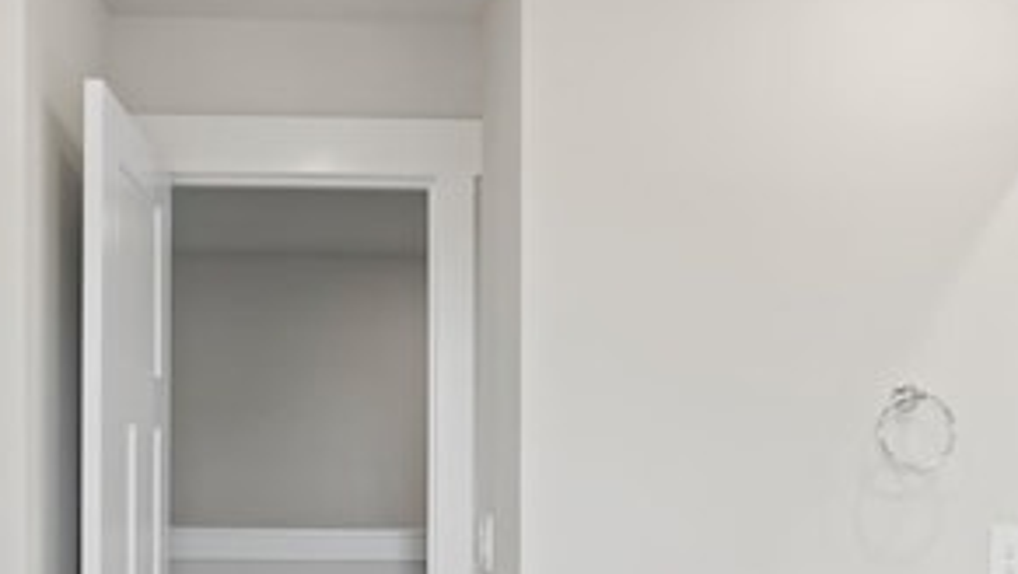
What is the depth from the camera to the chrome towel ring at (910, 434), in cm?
260.2
